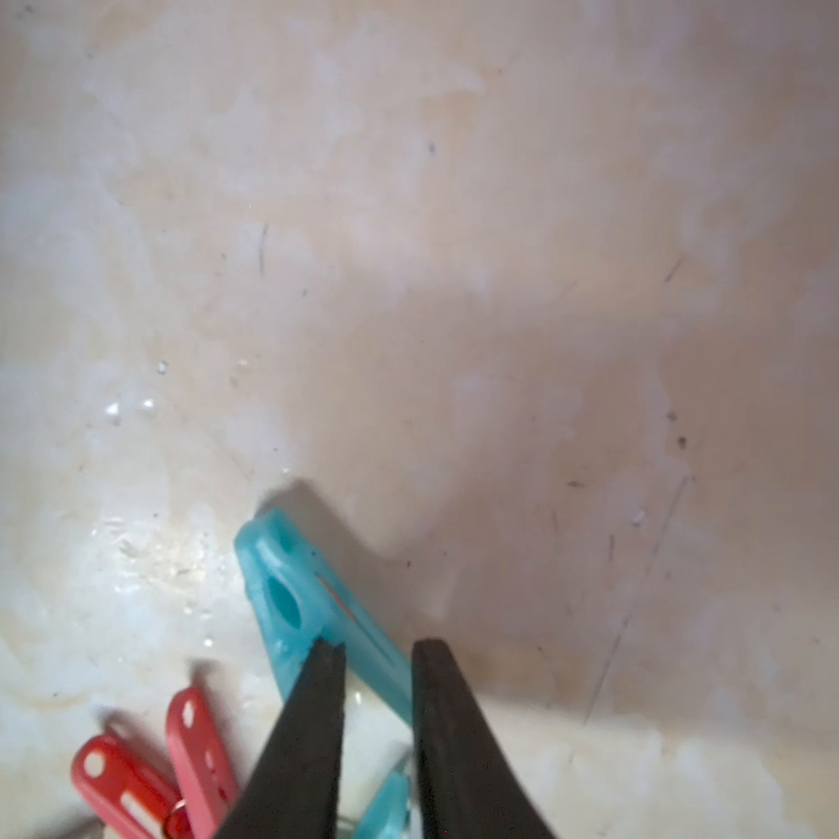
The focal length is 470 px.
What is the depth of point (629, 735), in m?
0.107
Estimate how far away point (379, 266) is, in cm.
9.6
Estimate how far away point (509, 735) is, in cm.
10.9
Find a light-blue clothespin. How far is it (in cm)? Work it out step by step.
Pixel: (306, 607)
Opposite edges: (273, 669), (357, 600)
Apparent size = sqrt((357 - 273)**2 + (669 - 600)**2) = 109 px
True size ~ 2.2 cm
Distance = focal length * true size / apparent size = 470 * 2.2 / 109 = 9.5 cm
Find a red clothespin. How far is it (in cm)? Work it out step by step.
Pixel: (208, 784)
Opposite edges: (175, 769), (226, 755)
Apparent size = sqrt((226 - 175)**2 + (769 - 755)**2) = 53 px
True size ~ 1.2 cm
Distance = focal length * true size / apparent size = 470 * 1.2 / 53 = 10.6 cm
